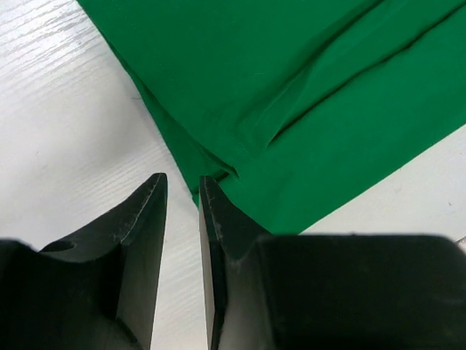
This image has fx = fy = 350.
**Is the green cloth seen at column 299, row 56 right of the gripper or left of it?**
right

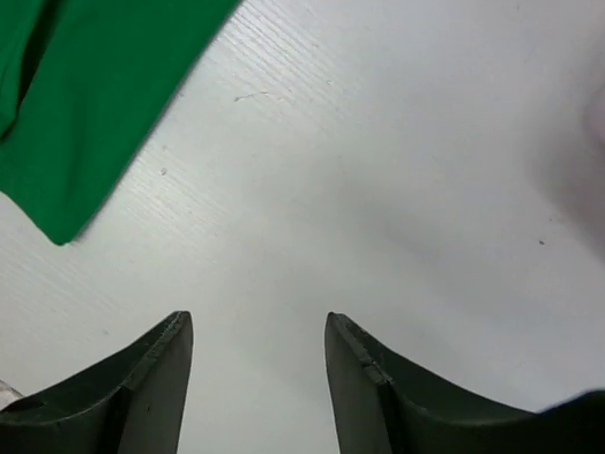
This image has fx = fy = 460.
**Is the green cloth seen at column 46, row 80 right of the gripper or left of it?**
left

